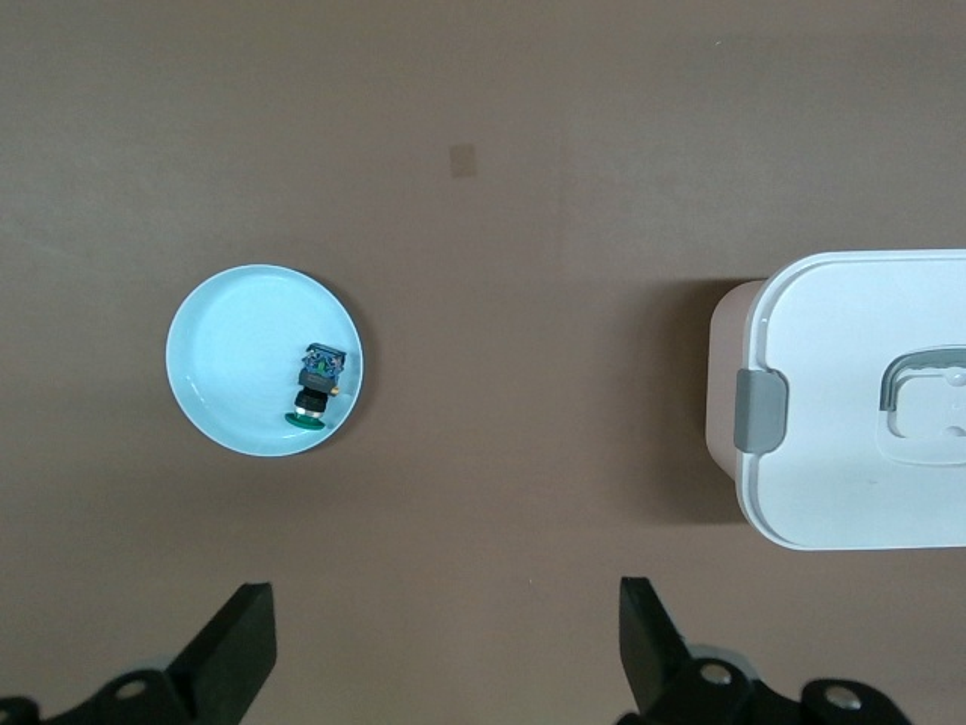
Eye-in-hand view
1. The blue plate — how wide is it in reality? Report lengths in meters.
0.189 metres
